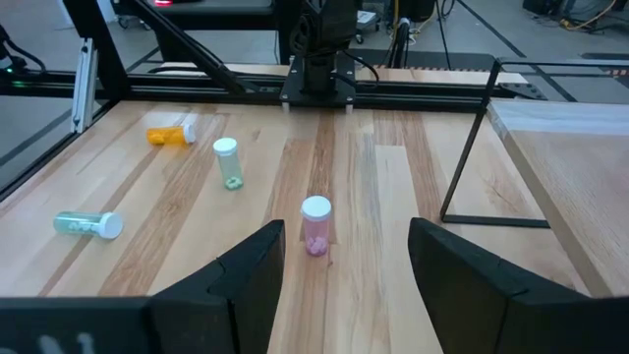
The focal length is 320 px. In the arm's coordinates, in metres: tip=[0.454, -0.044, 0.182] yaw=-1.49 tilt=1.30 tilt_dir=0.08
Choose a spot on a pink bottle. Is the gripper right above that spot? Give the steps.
Pink bottle: at (315, 206)
Where the gripper would land: below the picture
Offset right in the picture: about -0.013 m
Offset up in the picture: about 0.139 m
Picture right, in the arm's axes = (cos(yaw), sin(yaw)) = (cos(-1.49), sin(-1.49)) = (0.081, -0.997)
Picture up, in the arm's axes = (-sin(yaw), cos(yaw)) = (0.997, 0.081)
Move = offset right * picture right + offset up * picture up = -0.013 * (0.081, -0.997) + 0.139 * (0.997, 0.081) = (0.138, 0.024) m
Goal = tip + move = (0.454, -0.044) + (0.138, 0.024) = (0.592, -0.020) m
Length of the move = sqrt(0.138^2 + 0.024^2) = 0.140 m
Lined up (within 0.02 m)? 0.140 >= 0.02, so no
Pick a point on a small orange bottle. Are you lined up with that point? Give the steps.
Small orange bottle: at (178, 134)
Where the gripper would land: below the picture
Offset right in the picture: about -0.214 m
Offset up in the picture: about 0.328 m
Picture right, in the arm's axes = (cos(yaw), sin(yaw)) = (cos(-1.49), sin(-1.49)) = (0.081, -0.997)
Picture up, in the arm's axes = (-sin(yaw), cos(yaw)) = (0.997, 0.081)
Move = offset right * picture right + offset up * picture up = -0.214 * (0.081, -0.997) + 0.328 * (0.997, 0.081) = (0.310, 0.240) m
Goal = tip + move = (0.454, -0.044) + (0.310, 0.240) = (0.764, 0.196) m
Length of the move = sqrt(0.310^2 + 0.240^2) = 0.392 m
Lined up (within 0.02 m)? 0.392 >= 0.02, so no
